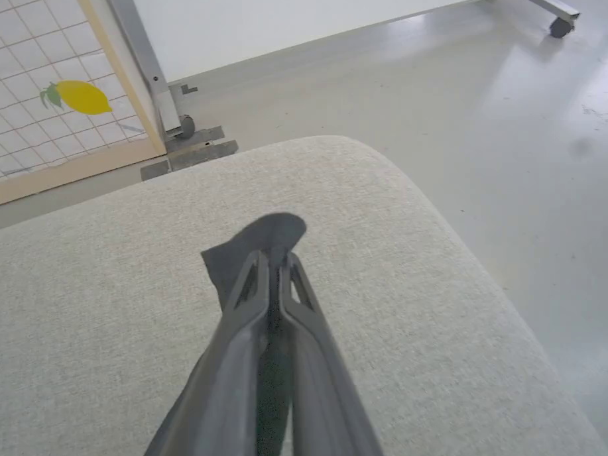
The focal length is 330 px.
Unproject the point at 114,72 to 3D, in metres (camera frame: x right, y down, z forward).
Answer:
(-0.375, -0.310, 0.601)

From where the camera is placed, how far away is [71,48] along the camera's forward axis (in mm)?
538

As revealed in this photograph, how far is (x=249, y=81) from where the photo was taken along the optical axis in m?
0.959

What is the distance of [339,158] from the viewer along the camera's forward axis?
0.310 metres

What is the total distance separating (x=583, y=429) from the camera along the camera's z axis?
0.187 metres

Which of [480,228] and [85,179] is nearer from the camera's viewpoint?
[480,228]

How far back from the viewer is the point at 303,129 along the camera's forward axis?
830mm

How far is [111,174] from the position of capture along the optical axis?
77.4cm

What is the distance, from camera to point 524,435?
0.591ft

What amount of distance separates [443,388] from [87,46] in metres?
0.730

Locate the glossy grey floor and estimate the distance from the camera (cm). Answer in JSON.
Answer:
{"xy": [568, 124], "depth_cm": 80.7}

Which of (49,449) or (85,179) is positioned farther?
(85,179)

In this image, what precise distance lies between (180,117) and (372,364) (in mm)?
779

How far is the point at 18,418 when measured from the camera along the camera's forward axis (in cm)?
16.8

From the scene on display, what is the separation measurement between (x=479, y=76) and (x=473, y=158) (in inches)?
11.98

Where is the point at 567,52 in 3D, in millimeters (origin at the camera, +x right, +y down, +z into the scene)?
(721, -481, 954)

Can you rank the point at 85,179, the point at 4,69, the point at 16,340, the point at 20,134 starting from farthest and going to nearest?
the point at 85,179 → the point at 20,134 → the point at 4,69 → the point at 16,340

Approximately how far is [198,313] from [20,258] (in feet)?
0.559
